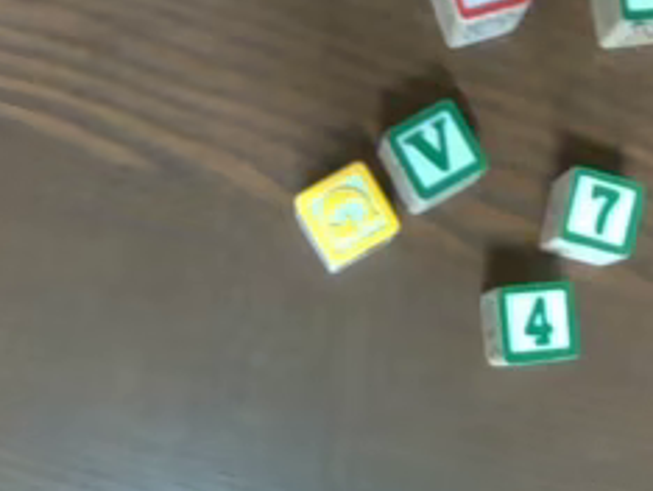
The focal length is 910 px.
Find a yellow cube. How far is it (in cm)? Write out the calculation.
Pixel: (350, 224)
Opposite edges: (307, 238), (382, 195)
Span in the image = √((382 − 307)² + (238 − 195)²) = 86 px
Actual span ≈ 3.3 cm
Distance = focal length × actual span / span in the image = 910 × 3.3 / 86 = 34.9 cm
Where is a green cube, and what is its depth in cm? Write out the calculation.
Pixel: (431, 152)
Opposite edges: (391, 177), (473, 136)
Span in the image = √((473 − 391)² + (177 − 136)²) = 92 px
Actual span ≈ 3.5 cm
Distance = focal length × actual span / span in the image = 910 × 3.5 / 92 = 34.6 cm
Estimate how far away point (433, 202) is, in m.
0.37
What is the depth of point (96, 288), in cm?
36.2
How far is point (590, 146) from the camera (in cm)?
38.3
